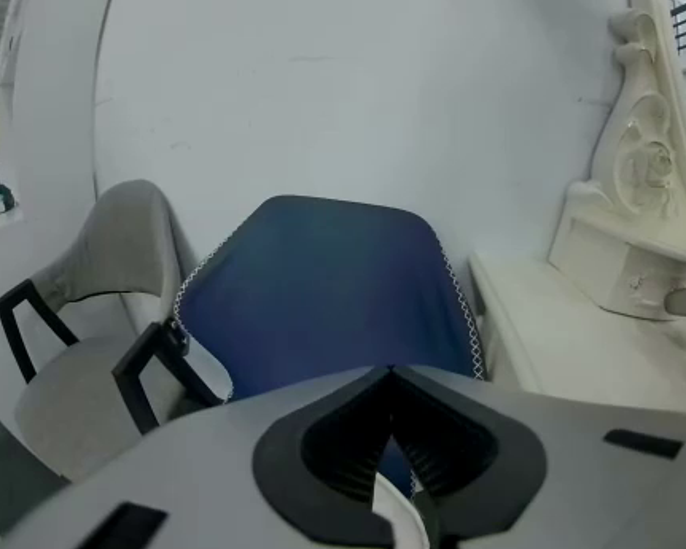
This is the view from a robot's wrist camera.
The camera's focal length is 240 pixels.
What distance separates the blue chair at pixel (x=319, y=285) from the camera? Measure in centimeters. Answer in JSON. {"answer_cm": 33.9}
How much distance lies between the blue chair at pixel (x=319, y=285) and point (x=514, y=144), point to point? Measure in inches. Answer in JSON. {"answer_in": 13.3}
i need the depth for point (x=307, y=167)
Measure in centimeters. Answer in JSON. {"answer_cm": 35.2}
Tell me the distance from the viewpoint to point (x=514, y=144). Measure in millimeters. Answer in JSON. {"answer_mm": 244}
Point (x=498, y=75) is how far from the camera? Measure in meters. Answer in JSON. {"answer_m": 0.213}
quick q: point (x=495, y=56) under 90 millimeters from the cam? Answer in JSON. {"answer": false}
